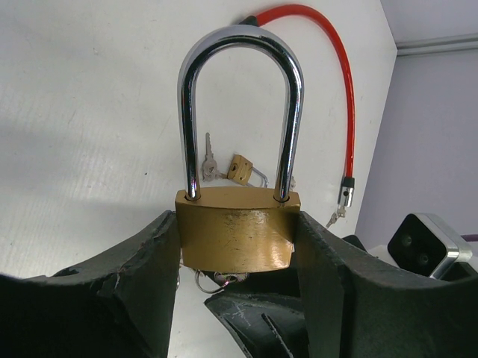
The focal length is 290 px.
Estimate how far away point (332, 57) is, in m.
0.48
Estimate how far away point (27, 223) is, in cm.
19.5
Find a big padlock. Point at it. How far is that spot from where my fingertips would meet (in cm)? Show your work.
Where the fingertips would meet: at (239, 217), depth ~ 14.9 cm
Big padlock: at (237, 229), depth ~ 12.9 cm
Ahead = object depth - fingertip depth = 12.9 - 14.9 = -2.0 cm
Right of the fingertips ~ -0.1 cm
Down from the fingertips ~ 0.3 cm
Distance = sqrt(ahead**2 + right**2 + down**2) = sqrt((-2.0)**2 + (-0.1)**2 + 0.3**2) = 2.0 cm
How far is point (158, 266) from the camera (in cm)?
10.0
